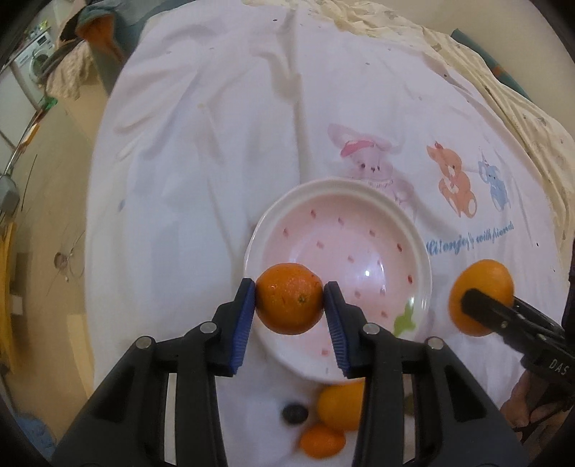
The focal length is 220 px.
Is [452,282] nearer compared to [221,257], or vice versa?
[221,257]

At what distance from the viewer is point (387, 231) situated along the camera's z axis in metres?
0.23

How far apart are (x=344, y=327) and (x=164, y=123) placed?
26.8 centimetres

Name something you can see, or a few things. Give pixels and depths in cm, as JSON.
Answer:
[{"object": "pink strawberry-pattern plate", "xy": [416, 248], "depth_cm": 22.3}, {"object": "dark grape", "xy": [294, 413], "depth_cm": 14.7}]

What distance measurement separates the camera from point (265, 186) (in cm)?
22.3

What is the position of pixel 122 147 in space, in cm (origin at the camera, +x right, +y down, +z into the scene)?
(-19.6, -9.8, 19.3)

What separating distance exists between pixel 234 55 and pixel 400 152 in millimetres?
323

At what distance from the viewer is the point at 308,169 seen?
23.9 centimetres

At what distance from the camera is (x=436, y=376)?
0.05 metres

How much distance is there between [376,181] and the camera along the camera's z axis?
0.26m

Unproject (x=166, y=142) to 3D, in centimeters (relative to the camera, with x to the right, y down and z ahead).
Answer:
(-13.7, -9.9, 20.7)

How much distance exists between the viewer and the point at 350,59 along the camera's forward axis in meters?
0.35

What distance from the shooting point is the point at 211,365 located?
65 millimetres

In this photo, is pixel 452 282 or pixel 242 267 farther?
pixel 452 282

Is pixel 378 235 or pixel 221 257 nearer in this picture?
pixel 221 257

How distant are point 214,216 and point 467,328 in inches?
9.19

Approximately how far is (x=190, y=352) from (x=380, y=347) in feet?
0.22

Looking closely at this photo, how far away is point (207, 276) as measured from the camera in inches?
7.08
